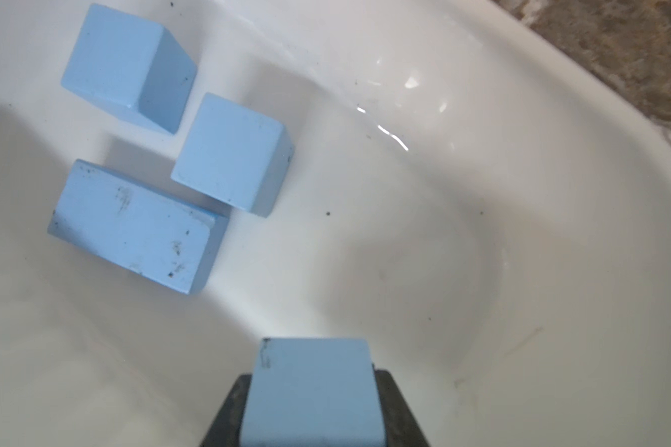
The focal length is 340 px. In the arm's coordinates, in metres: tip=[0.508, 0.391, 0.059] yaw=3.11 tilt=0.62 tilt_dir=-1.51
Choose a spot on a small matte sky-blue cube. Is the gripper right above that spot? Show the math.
Small matte sky-blue cube: at (311, 410)
Where the gripper would land: (314, 391)
Error right in the image ≈ 0.001 m
Error up in the image ≈ 0.005 m (measured parallel to the ground, though from here the point appears below the landing spot)
Image right, in the arm's axes = (cos(yaw), sin(yaw)) = (cos(3.11), sin(3.11)) = (-1.000, 0.032)
Image up, in the arm's axes = (-sin(yaw), cos(yaw)) = (-0.032, -1.000)
Move = error right × image right + error up × image up = 0.001 × (-1.000, 0.032) + 0.005 × (-0.032, -1.000) = (-0.001, -0.005) m
New position = tip + move = (0.508, 0.391) + (-0.001, -0.005) = (0.507, 0.386) m
Distance to move = √((-0.001)² + (-0.005)²) = 0.005 m
Lined up (within 0.02 m)? 0.005 < 0.02, so yes
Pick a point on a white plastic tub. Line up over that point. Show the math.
White plastic tub: at (563, 150)
Where the gripper would land: (314, 391)
Error right in the image ≈ 0.061 m
Error up in the image ≈ 0.059 m
Image right, in the arm's axes = (cos(yaw), sin(yaw)) = (cos(3.11), sin(3.11)) = (-1.000, 0.032)
Image up, in the arm's axes = (-sin(yaw), cos(yaw)) = (-0.032, -1.000)
Move = error right × image right + error up × image up = 0.061 × (-1.000, 0.032) + 0.059 × (-0.032, -1.000) = (-0.063, -0.057) m
New position = tip + move = (0.508, 0.391) + (-0.063, -0.057) = (0.445, 0.334) m
Distance to move = √((-0.063)² + (-0.057)²) = 0.085 m
Lined up before the move (within 0.02 m)? 0.085 ≥ 0.02, so no
